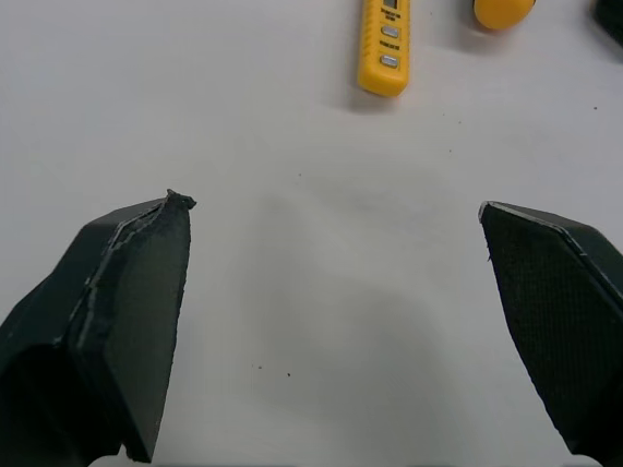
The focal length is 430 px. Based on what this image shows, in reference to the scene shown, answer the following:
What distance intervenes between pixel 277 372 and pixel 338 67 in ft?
0.40

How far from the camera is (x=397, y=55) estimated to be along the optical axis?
0.16 m

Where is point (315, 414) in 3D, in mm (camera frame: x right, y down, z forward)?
(1, 48, 112)

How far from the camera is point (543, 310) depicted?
0.07 metres

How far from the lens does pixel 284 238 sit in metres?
0.14

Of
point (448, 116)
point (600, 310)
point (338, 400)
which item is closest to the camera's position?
point (600, 310)

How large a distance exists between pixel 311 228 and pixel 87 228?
8.0 centimetres

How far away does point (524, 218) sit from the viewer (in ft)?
0.26

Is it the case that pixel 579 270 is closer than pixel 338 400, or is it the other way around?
pixel 579 270

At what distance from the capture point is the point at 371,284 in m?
0.13

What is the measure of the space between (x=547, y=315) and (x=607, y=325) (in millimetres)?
13

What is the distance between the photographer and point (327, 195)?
0.15m

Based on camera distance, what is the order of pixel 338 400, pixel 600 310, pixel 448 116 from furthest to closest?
pixel 448 116 > pixel 338 400 > pixel 600 310

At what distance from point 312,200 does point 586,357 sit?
3.79 inches

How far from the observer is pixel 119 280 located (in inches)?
2.38

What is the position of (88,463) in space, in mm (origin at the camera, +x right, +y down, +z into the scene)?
(-34, 35, 64)

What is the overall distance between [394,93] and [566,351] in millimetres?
115

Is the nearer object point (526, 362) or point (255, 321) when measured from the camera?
point (526, 362)

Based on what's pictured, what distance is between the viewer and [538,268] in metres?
0.08

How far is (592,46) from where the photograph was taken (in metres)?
0.17

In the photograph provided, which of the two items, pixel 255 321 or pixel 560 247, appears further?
pixel 255 321

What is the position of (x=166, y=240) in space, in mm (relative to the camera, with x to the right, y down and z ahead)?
(-28, 1, 81)
